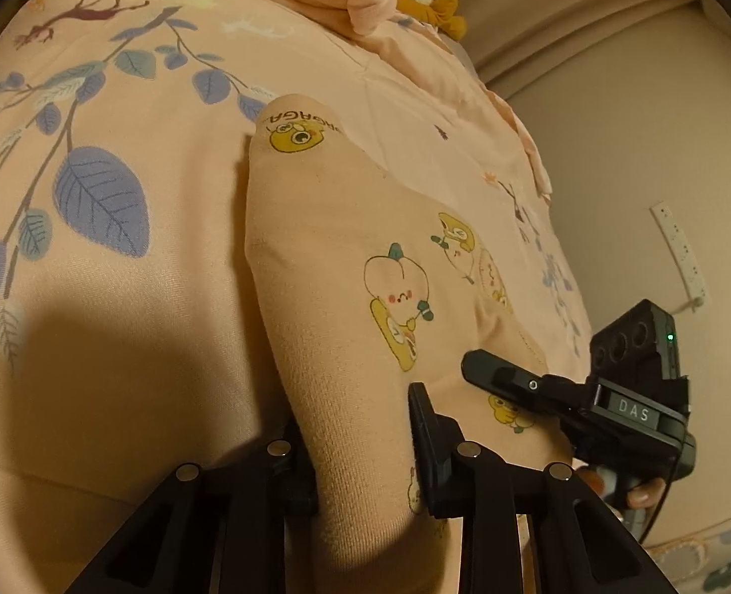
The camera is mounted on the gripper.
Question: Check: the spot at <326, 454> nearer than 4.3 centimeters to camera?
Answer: no

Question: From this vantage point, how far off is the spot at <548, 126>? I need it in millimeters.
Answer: 1124 millimeters

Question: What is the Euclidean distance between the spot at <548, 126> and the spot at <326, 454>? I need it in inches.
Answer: 64.0 inches

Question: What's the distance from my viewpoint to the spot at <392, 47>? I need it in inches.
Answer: 14.2 inches

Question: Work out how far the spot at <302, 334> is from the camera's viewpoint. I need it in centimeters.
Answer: 7.8 centimeters

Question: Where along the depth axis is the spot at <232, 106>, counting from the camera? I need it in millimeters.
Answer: 128 millimeters

